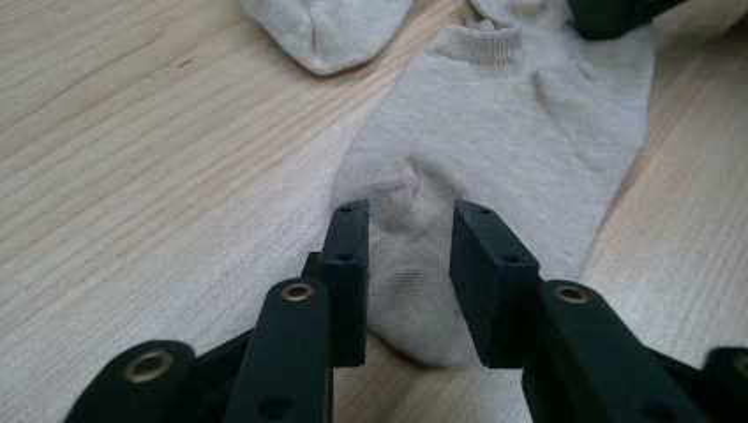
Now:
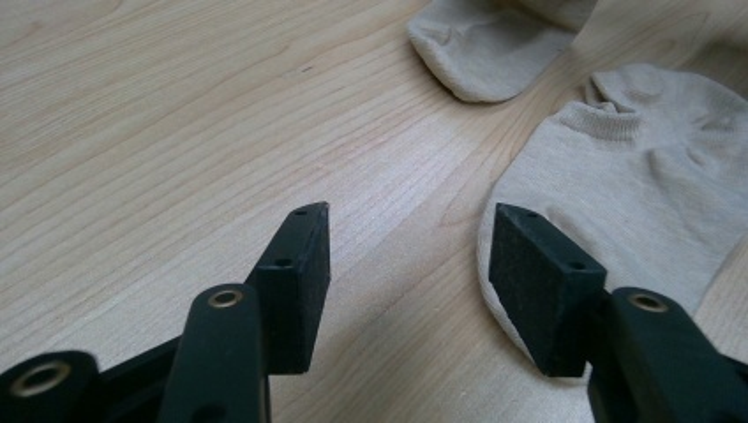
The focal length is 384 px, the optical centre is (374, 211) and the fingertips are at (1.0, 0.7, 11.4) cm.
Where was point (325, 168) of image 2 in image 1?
[199, 205]
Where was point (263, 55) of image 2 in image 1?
[127, 48]
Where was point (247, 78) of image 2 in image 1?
[103, 82]
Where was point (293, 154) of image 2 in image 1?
[157, 187]
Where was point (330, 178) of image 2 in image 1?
[206, 220]
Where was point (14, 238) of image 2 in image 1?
out of view
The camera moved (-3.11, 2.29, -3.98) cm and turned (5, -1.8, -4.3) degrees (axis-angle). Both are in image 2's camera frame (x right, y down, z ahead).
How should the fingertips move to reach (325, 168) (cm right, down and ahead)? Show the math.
Match in image 1: (199, 205)
Lens distortion: small
With the camera's turn undone = (199, 205) rotated by (-5, 1.8, 4.3) degrees = (213, 226)
Disparity in x = 213 - 325 = -112 px
Pixels from centre = 213 - 374 = -161 px
Depth = (focal length * move right - pixels from centre * move ahead) / disparity = (384 * (-3.11) - (-161) * (-3.98)) / (-112) = (-1194.24 - 640.78) / (-112) = -1835.02 / (-112) = 16.4 cm
Right of the camera = (x - centre x) * depth / focal length = (325 - 374) * 16.4 / 384 = -2.1 cm
Down from the camera = (y - centre y) * depth / focal length = (168 - 211) * 16.4 / 384 = -1.8 cm
Offset = (right, down, depth) - fingertips = (-2.1, -1.8, 16.4) - (1.0, 0.7, 11.4) = (-3.1, -2.5, 5.0) cm
If I closed now, would that point be between the fingertips? no
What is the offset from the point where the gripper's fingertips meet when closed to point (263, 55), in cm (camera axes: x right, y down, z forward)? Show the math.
Match in image 1: (127, 48)
Lens distortion: small
With the camera's turn undone = (127, 48) rotated by (-5, 1.8, 4.3) degrees = (163, 72)
Disparity in x = 163 - 263 = -100 px
Pixels from centre = 163 - 374 = -211 px
Depth = (focal length * move right - pixels from centre * move ahead) / disparity = (384 * (-3.11) - (-211) * (-3.98)) / (-100) = (-1194.24 - 839.78) / (-100) = -2034.02 / (-100) = 20.3 cm
Right of the camera = (x - centre x) * depth / focal length = (263 - 374) * 20.3 / 384 = -5.9 cm
Down from the camera = (y - centre y) * depth / focal length = (55 - 211) * 20.3 / 384 = -8.2 cm
Offset = (right, down, depth) - fingertips = (-5.9, -8.2, 20.3) - (1.0, 0.7, 11.4) = (-6.9, -8.9, 8.9) cm
If I closed now, would that point be between the fingertips? no
